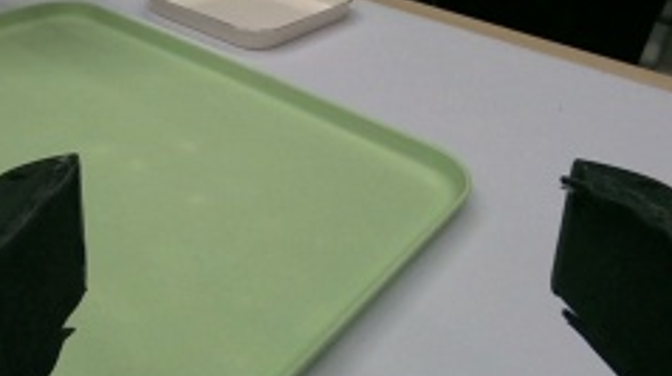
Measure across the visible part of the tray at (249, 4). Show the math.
Real size ≈ 17.5 cm
Opposite edges: (151, 5), (348, 5)
Size in the image = 348 − 151 = 197 px
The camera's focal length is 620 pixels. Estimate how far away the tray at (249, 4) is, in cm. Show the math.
Distance = focal length × real size ÷ size in the image = 620 × 17.5 ÷ 197 = 55.1 cm
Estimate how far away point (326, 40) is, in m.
0.518
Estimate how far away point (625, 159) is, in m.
0.382
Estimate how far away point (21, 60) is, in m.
0.441
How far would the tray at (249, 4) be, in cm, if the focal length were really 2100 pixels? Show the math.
Distance = focal length × real size ÷ size in the image = 2100 × 17.5 ÷ 197 = 186.5 cm
